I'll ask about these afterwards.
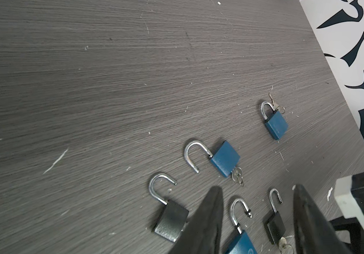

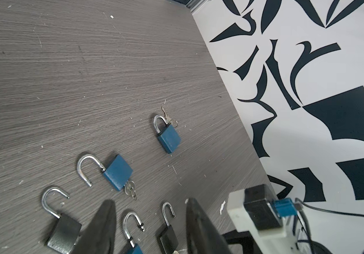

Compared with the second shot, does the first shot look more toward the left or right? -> left
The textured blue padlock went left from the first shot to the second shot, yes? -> yes
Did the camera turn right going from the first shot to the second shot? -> yes
